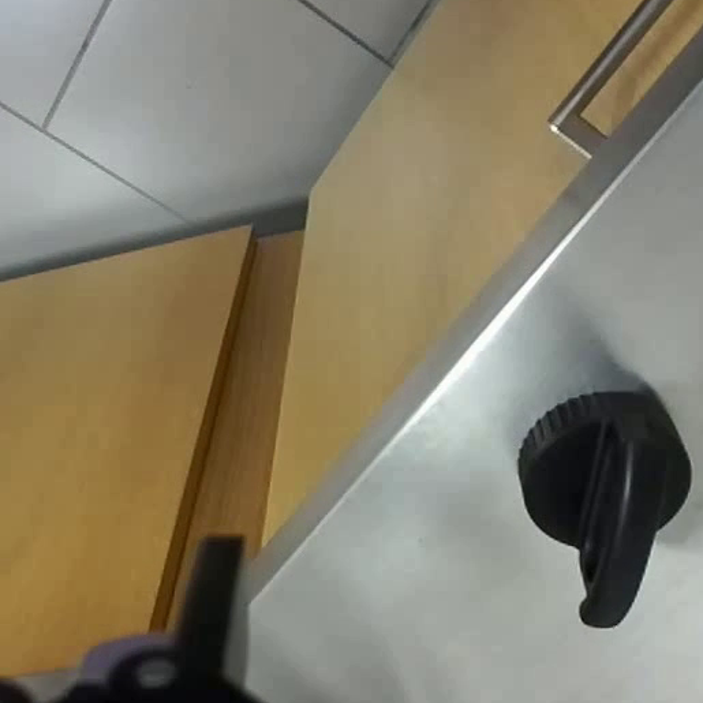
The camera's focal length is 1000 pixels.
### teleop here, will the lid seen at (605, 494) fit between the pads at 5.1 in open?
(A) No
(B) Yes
B

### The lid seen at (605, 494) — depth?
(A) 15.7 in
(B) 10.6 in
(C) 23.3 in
A

